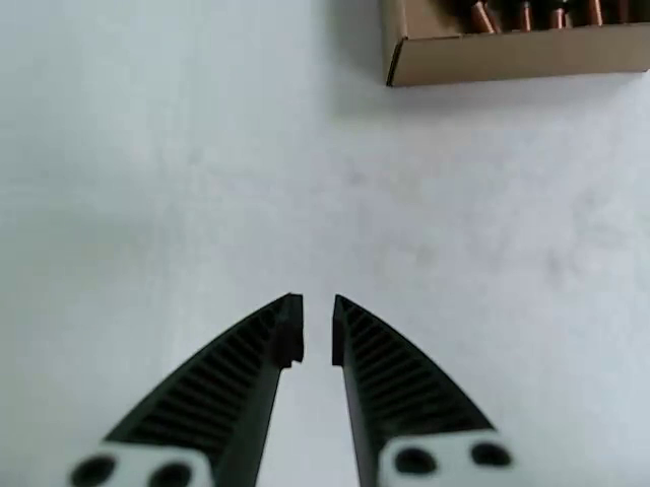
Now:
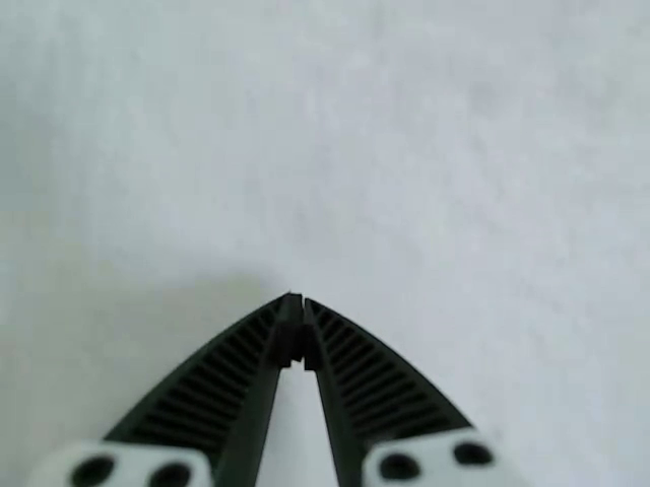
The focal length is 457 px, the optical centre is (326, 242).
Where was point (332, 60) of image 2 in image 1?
[334, 236]
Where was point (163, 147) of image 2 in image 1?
[235, 293]
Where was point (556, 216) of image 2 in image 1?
[466, 332]
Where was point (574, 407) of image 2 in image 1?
hidden
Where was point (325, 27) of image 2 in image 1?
[329, 216]
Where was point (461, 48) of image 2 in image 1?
[411, 228]
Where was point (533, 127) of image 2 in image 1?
[454, 277]
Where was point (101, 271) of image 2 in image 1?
hidden
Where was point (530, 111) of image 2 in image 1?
[452, 267]
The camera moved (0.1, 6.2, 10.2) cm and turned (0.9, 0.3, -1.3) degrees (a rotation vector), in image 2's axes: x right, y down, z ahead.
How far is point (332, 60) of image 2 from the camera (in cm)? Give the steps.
Match in image 1: (334, 236)
Lens distortion: small
With the camera's turn undone = (334, 236) rotated by (-0.9, -0.3, 1.3) degrees = (332, 243)
Disparity in y = 243 - 60 = 183 px
Pixels from centre = 243 - 242 = 1 px
Depth = (focal length * move down - pixels from centre * move ahead) / disparity = (457 * 6.2 - 1 * 10.2) / 183 = (2833.4 - 10.2) / 183 = 2823.2 / 183 = 15.4 cm
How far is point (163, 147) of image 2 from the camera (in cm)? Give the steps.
Match in image 1: (235, 293)
Lens distortion: small
With the camera's turn undone = (235, 293) rotated by (-0.9, -0.3, 1.3) degrees = (231, 298)
Disparity in y = 298 - 147 = 151 px
Pixels from centre = 298 - 242 = 56 px
Depth = (focal length * move down - pixels from centre * move ahead) / disparity = (457 * 6.2 - 56 * 10.2) / 151 = (2833.4 - 571.2) / 151 = 2262.2 / 151 = 15.0 cm
